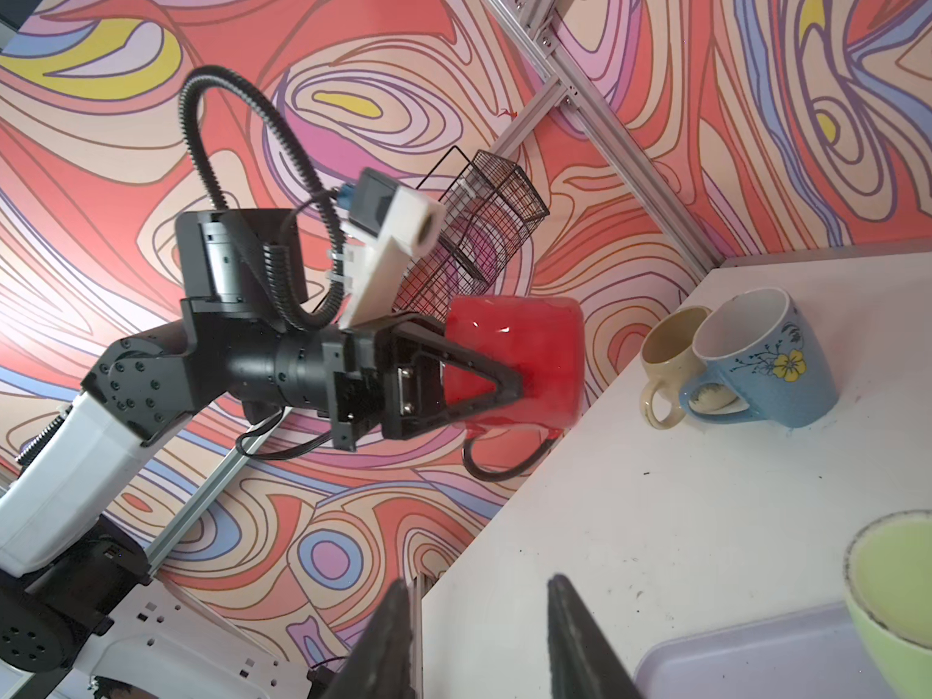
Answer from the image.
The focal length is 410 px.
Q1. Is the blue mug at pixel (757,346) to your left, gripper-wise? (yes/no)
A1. No.

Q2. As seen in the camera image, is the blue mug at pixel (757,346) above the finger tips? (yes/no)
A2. Yes.

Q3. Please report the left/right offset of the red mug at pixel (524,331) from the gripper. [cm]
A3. From here, 3.5 cm right.

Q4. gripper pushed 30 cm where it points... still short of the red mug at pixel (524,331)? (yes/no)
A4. No.

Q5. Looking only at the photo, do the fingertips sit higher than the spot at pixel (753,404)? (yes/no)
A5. No.

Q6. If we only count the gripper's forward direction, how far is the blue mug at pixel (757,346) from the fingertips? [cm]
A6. 23.2 cm.

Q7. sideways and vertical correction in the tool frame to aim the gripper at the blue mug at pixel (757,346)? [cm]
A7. Shift 23.2 cm right and 4.7 cm down.

